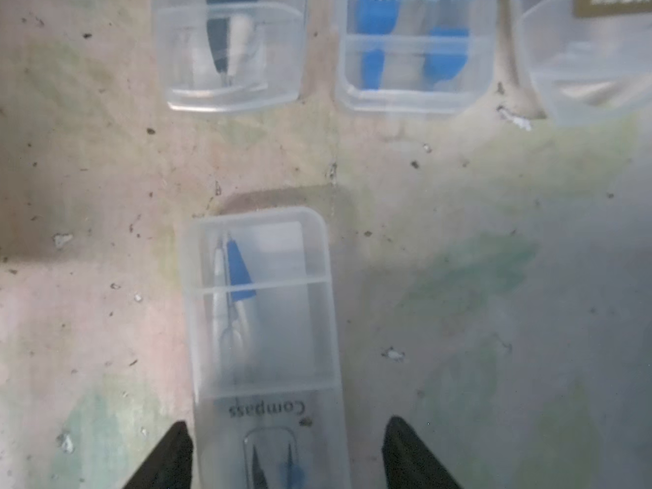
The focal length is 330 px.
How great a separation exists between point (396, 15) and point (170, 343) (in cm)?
11.4

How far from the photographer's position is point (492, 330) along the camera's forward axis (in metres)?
0.113

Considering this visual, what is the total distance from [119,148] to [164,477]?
0.090 metres

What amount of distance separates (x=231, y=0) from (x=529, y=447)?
0.153 m

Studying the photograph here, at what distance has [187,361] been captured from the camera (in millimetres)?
102

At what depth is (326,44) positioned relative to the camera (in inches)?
4.21

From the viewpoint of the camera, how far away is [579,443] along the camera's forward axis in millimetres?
115

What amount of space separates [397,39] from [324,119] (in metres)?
0.028

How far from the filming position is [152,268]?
0.331ft

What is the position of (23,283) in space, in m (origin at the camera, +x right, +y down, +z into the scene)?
(-0.101, 0.012, 0.097)

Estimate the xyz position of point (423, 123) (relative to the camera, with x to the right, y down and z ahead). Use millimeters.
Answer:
(30, -36, 110)

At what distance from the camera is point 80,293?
0.099 meters

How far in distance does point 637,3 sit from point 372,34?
2.65 inches

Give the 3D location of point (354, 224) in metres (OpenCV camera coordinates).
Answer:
(0.008, -0.006, 0.108)

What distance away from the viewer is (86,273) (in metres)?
0.099

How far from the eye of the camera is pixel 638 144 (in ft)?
0.384

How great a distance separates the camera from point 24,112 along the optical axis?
0.097m

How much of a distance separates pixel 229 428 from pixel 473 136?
114mm
